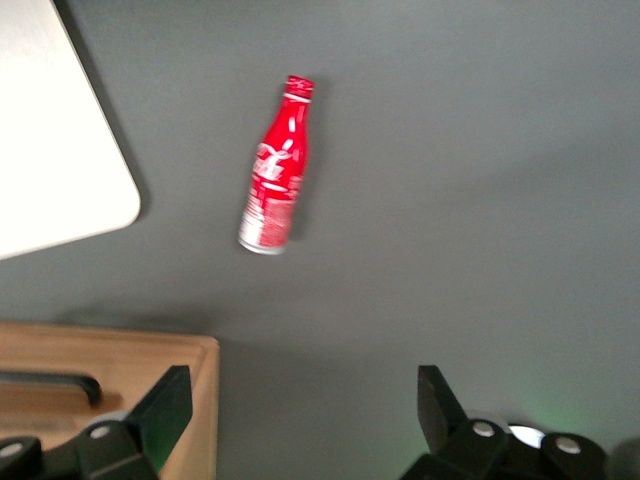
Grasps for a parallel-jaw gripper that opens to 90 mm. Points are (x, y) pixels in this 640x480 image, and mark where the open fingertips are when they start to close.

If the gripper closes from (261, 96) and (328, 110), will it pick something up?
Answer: No

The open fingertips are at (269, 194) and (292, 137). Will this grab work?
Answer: No

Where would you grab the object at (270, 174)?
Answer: [[247, 158], [312, 175]]

